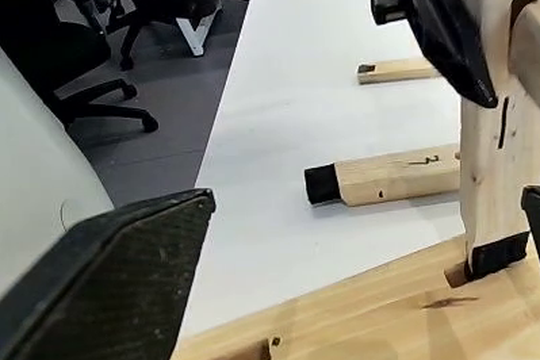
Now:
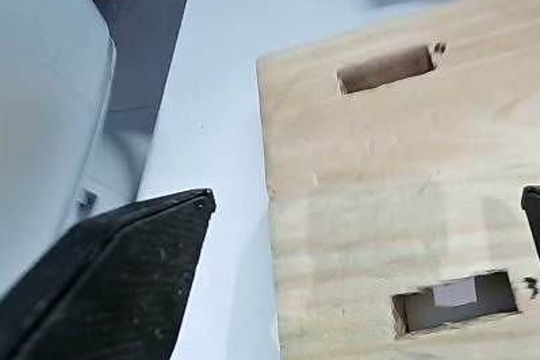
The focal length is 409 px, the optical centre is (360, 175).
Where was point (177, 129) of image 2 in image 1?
hidden
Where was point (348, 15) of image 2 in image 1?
[297, 223]
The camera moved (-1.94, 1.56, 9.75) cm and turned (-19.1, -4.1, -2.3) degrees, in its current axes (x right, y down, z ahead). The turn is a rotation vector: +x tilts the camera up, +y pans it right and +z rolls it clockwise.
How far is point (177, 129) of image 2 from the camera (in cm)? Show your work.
In image 1: hidden, so can't triangulate
Depth ≈ 21.8 cm
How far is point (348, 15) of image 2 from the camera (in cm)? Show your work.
In image 1: (297, 223)
Lens distortion: small
Without the rotation = (297, 223) rotated by (19.1, 4.1, 2.3) degrees = (327, 83)
Disparity in y = 83 - 15 = 68 px
Pixels from centre = 83 - 175 = -92 px
Depth = (focal length * move down - pixels from centre * move ahead) / disparity = (409 * 1.56 - (-92) * 9.75) / 68 = (638.04 - (-897)) / 68 = 1535.04 / 68 = 22.6 cm
